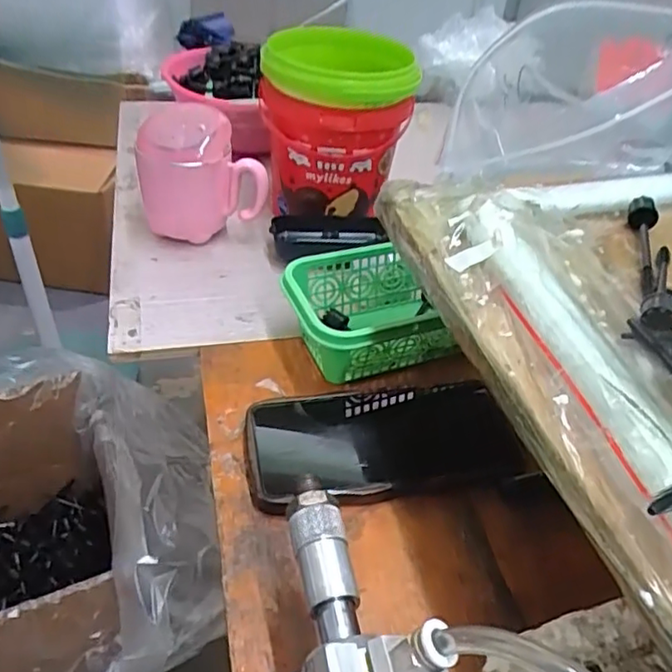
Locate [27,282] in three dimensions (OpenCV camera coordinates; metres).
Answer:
(-0.604, -0.104, 1.183)

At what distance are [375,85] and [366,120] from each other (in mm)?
27

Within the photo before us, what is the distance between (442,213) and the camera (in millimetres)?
333

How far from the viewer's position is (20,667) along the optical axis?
0.58 m

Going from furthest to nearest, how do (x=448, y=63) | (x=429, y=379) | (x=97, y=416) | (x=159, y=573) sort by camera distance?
1. (x=448, y=63)
2. (x=97, y=416)
3. (x=159, y=573)
4. (x=429, y=379)

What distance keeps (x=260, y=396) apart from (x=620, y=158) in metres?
0.32

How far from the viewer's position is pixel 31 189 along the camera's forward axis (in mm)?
1540

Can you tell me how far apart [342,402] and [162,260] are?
0.21 meters

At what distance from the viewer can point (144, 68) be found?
1.54 meters

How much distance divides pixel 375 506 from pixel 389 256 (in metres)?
0.20

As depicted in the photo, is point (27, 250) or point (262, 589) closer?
point (262, 589)

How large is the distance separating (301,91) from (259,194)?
0.10 m

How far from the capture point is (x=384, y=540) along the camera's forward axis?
0.34 meters

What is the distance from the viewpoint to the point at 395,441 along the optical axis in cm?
53.3

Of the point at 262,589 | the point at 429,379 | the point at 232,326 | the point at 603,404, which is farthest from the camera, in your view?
the point at 232,326

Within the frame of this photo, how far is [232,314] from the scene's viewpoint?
47.5 centimetres

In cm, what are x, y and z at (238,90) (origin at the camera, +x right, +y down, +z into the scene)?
(-10.4, -26.3, 64.5)

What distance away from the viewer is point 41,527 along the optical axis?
2.717 ft

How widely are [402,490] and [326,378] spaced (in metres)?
0.10

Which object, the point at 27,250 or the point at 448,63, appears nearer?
the point at 448,63

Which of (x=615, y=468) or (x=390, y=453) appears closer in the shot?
(x=615, y=468)

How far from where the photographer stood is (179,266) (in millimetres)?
514

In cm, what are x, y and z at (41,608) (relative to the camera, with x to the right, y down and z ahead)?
(-26.7, 24.6, 54.6)
